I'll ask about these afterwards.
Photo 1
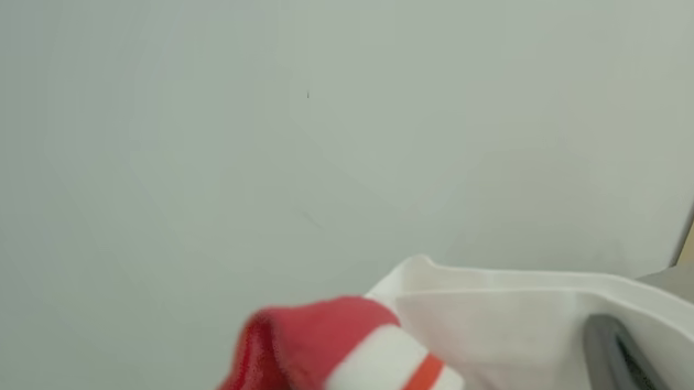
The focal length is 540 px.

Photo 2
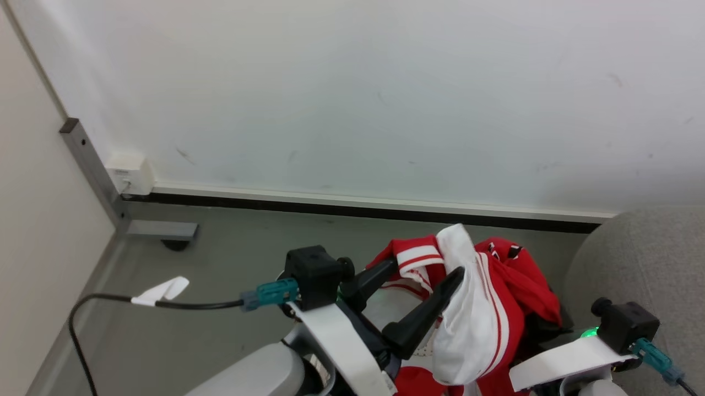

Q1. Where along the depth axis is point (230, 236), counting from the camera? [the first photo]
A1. About 715 millimetres.

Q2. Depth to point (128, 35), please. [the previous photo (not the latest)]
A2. About 602 millimetres.

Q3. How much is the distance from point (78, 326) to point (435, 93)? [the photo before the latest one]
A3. About 558 millimetres.

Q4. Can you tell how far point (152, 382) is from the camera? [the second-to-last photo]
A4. About 705 millimetres.

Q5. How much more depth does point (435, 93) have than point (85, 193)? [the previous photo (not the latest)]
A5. About 225 millimetres.

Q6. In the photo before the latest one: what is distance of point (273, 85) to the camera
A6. About 698 millimetres.

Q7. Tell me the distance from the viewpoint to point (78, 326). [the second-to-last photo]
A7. About 640 millimetres.

